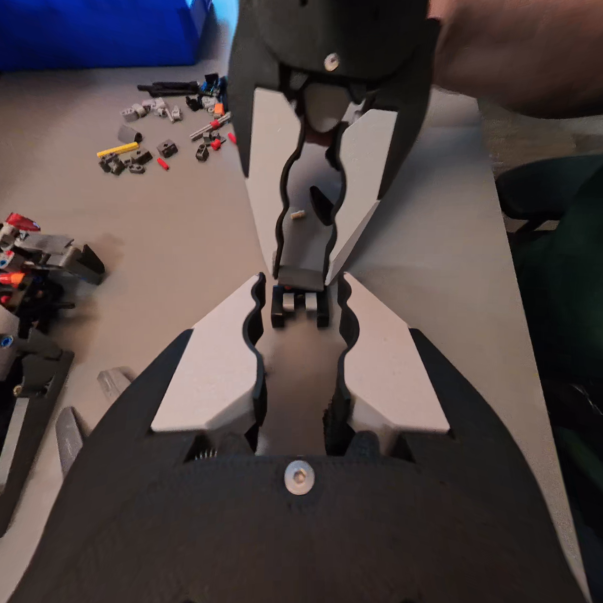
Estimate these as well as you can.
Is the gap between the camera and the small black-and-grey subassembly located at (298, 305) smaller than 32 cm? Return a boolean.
True
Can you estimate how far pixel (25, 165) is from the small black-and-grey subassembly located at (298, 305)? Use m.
Somewhere around 0.315 m.
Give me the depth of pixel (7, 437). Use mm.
Roughly 144 mm from the viewpoint.
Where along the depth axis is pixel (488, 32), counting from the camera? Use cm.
About 16.5 cm.
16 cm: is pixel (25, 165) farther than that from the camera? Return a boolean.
True
